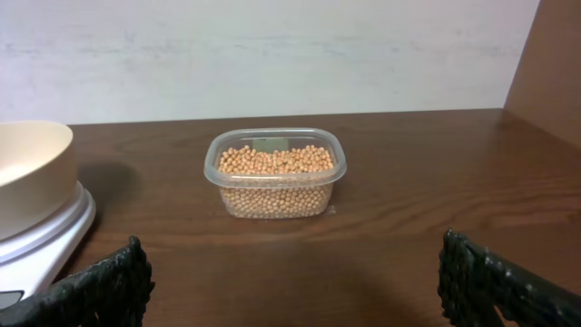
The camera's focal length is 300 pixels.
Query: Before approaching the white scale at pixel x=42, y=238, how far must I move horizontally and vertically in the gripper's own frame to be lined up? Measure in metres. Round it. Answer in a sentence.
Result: The sideways and vertical offset from the gripper's axis to the white scale at pixel x=42, y=238 is 0.24 metres to the left and 0.11 metres down.
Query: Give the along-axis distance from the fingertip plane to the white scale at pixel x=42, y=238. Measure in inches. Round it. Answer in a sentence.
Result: Measured along the approach axis, the fingertips are short of the white scale at pixel x=42, y=238 by 6 inches.
